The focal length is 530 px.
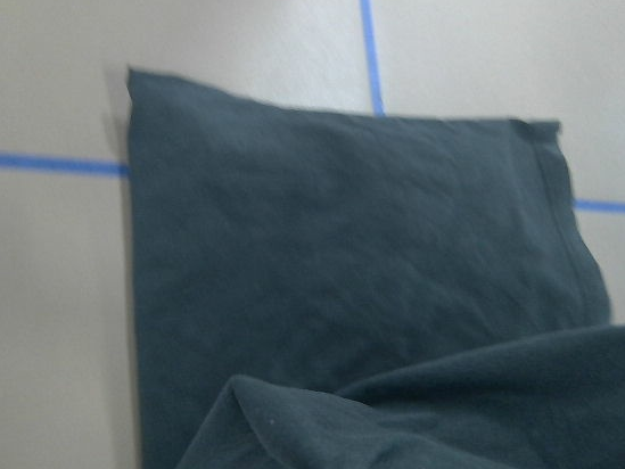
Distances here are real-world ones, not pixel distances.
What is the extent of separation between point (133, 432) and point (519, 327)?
0.293m

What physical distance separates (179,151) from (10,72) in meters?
0.122

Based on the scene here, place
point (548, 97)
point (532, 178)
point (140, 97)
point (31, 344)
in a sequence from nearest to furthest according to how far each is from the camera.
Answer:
point (31, 344)
point (140, 97)
point (532, 178)
point (548, 97)

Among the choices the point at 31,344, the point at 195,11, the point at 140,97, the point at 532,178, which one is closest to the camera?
the point at 31,344

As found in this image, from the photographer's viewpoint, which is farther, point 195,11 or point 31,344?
point 195,11

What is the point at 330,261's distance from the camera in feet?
1.258

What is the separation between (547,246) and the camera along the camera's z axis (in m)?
0.453

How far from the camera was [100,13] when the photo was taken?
1.262 feet

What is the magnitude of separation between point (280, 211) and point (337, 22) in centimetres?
18.7

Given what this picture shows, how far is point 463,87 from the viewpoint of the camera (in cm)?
48.1

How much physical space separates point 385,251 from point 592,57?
0.344m

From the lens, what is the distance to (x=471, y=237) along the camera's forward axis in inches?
16.90

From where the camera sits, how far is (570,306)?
17.46 inches

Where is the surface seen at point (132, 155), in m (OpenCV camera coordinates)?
(-0.121, -0.053, 0.355)

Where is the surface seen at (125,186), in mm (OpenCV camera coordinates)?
(-125, -32, 353)

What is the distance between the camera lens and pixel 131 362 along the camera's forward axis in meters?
0.324

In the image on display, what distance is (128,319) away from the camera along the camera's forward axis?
1.082 ft

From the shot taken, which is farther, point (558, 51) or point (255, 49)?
point (558, 51)

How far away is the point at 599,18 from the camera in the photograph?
1.882 feet

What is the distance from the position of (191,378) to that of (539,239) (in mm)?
307

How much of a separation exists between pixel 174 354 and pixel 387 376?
145 millimetres

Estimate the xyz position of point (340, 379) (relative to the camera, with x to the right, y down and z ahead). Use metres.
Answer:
(0.019, 0.098, 0.361)

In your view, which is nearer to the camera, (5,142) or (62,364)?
(62,364)
